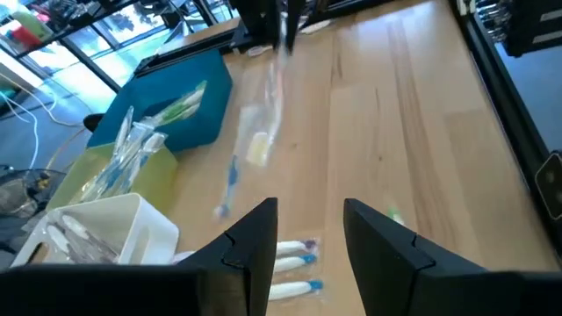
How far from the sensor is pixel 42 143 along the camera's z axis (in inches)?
114.83

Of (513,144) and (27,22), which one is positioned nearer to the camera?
(513,144)

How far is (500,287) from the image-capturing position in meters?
0.038

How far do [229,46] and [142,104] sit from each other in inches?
9.37

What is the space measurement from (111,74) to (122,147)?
355.0cm

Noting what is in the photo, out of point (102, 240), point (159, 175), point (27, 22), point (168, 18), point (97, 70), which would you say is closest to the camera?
point (102, 240)

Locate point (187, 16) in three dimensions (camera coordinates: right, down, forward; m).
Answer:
(-1.016, -1.529, 2.982)

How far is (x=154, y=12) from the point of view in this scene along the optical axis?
3.038 metres

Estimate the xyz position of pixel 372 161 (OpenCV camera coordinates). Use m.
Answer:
(0.107, 0.000, 0.340)

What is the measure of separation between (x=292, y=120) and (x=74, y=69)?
4268 mm

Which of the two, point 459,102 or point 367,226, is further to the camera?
point 459,102

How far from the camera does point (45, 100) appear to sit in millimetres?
3566

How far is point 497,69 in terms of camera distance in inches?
13.51

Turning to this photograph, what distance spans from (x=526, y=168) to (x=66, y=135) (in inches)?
138.48

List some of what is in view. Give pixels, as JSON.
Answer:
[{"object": "clear wrapper", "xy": [255, 145]}]

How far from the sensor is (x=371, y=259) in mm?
79

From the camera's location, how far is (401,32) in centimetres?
46.1

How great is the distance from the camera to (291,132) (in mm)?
424
